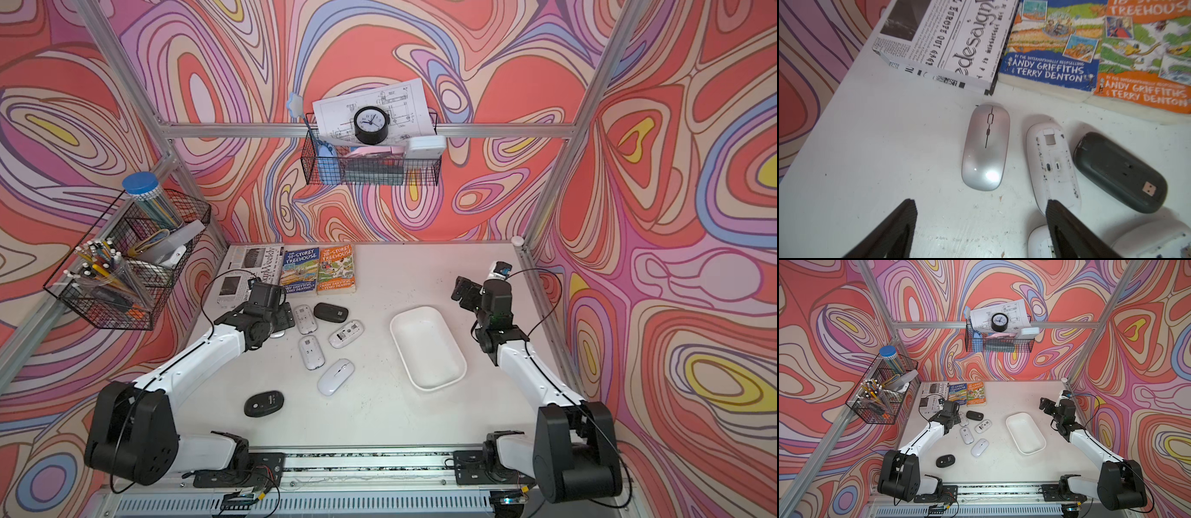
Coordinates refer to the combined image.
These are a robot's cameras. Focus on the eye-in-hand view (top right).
(1) Is the silver mouse at (986, 147) less than 8 cm from where the fingers end?
Solution: no
(2) fingertips to the white mouse at (1051, 164) under 29 cm?
Solution: yes
(3) how do i move the hand so it points straight at the newspaper at (948, 40), left/right and up/down
Answer in cm.
Solution: left 5.3 cm / up 9.8 cm
(4) To center the gripper on the black mouse at (1117, 172), go left or right?
Solution: right
